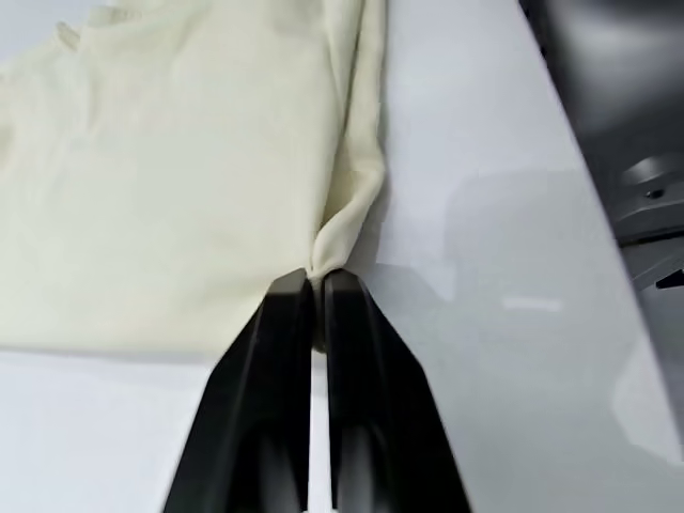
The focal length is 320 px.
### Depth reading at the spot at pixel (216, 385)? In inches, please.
Its depth is about 2.5in.

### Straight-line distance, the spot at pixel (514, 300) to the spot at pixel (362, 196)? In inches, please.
~2.4in

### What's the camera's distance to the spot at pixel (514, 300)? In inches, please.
Its depth is about 4.2in.

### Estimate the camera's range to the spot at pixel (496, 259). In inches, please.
Maybe 4.4in.

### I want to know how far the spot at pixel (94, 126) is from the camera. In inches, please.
Roughly 7.6in.

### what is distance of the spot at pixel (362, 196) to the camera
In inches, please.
Close to 4.6in.

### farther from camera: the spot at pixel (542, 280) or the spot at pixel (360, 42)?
The more distant is the spot at pixel (360, 42).

